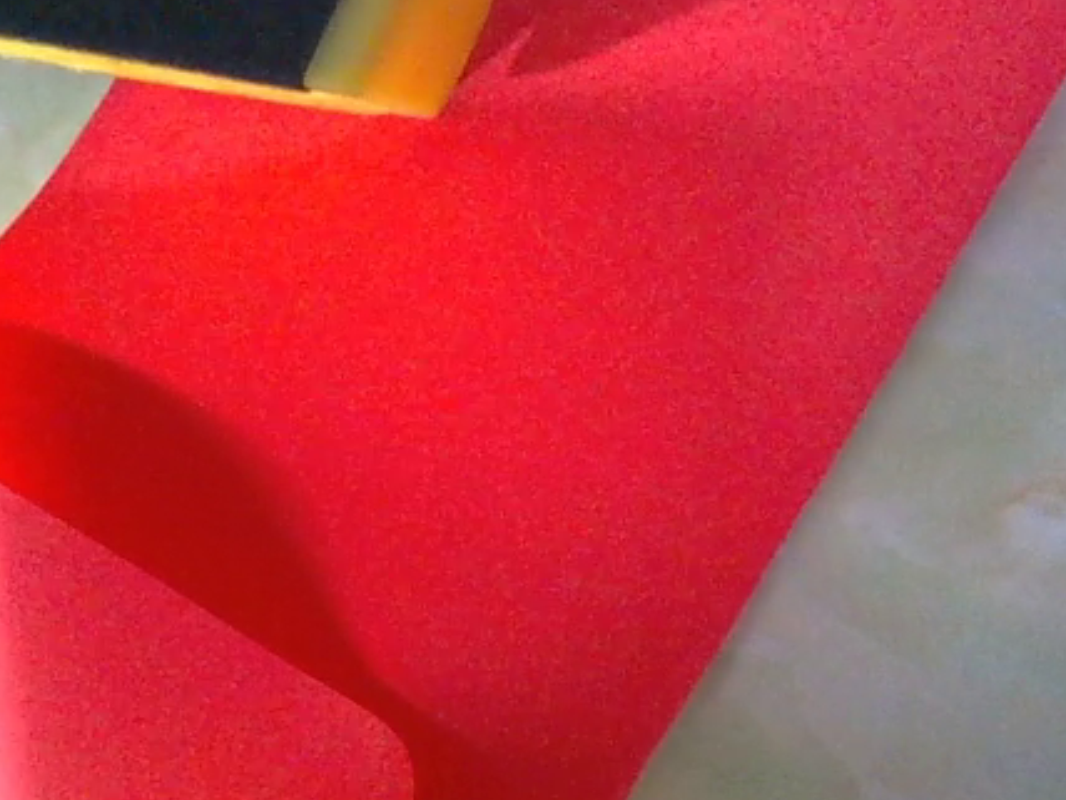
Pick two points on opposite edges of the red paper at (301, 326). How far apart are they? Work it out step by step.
Actual size ≈ 9.8 cm
Edge pixels: (56, 176), (746, 599)
Size in pixels = √((746 − 56)² + (599 − 176)²) = 809 px
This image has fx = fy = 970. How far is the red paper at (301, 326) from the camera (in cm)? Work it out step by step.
Depth = focal length × actual size ÷ size in pixels = 970 × 9.8 ÷ 809 = 11.8 cm
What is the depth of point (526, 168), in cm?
11.0
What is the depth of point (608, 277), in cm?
10.6
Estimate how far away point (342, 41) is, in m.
0.07
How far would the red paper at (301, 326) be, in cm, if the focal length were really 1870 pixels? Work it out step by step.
Depth = focal length × actual size ÷ size in pixels = 1870 × 9.8 ÷ 809 = 22.7 cm
